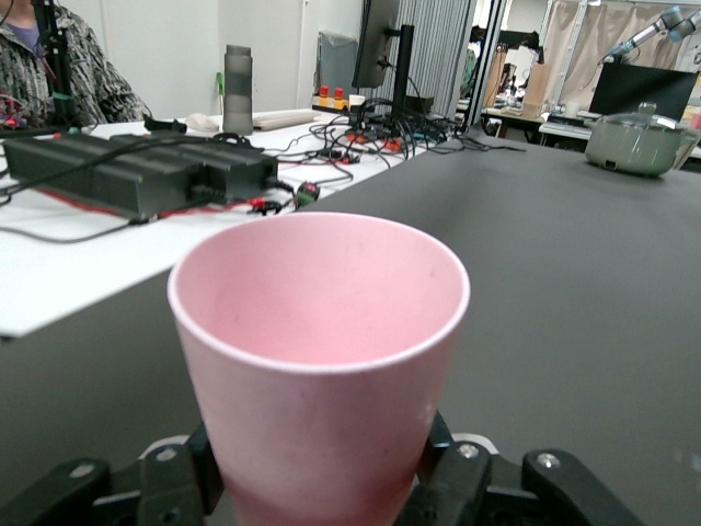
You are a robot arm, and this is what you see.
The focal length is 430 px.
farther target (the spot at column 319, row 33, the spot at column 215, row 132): the spot at column 319, row 33
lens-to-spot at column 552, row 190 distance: 926 millimeters
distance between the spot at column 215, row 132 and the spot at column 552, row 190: 837 millimeters
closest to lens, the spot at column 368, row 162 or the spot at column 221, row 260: the spot at column 221, row 260
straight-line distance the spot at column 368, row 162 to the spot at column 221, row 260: 909 millimeters
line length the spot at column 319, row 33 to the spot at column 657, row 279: 2435 millimeters
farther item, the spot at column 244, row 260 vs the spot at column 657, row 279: the spot at column 657, row 279
